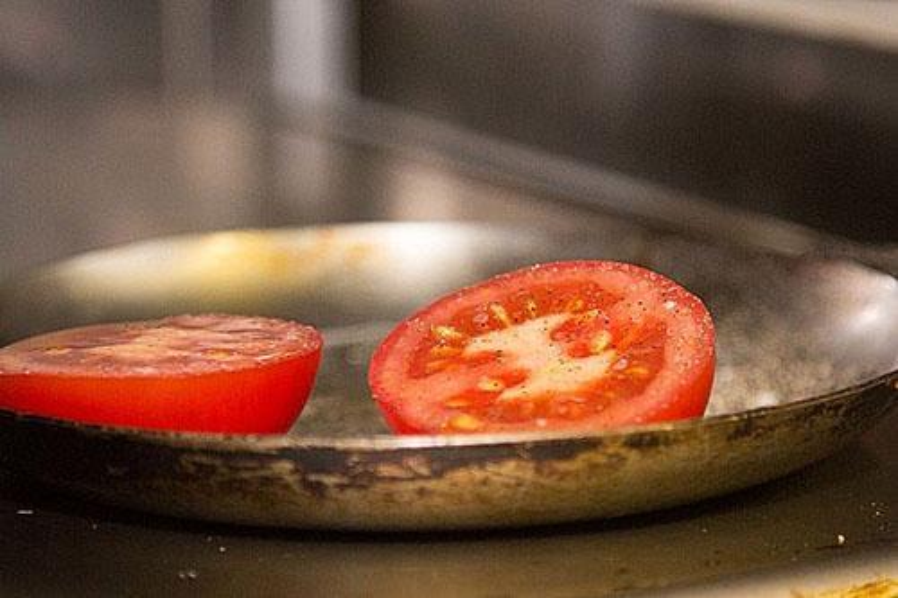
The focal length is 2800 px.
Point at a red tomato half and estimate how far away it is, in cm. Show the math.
Position in the image: (548, 354)
Edges: (369, 376), (713, 336)
Apparent span = √((713 - 369)² + (376 - 336)²) = 346 px
Physical span ≈ 6.8 cm
Distance from the camera = focal length · physical span / apparent span = 2800 · 6.8 / 346 = 55.0 cm
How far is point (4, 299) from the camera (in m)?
0.65
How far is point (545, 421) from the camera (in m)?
0.52
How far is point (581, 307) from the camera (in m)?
0.57
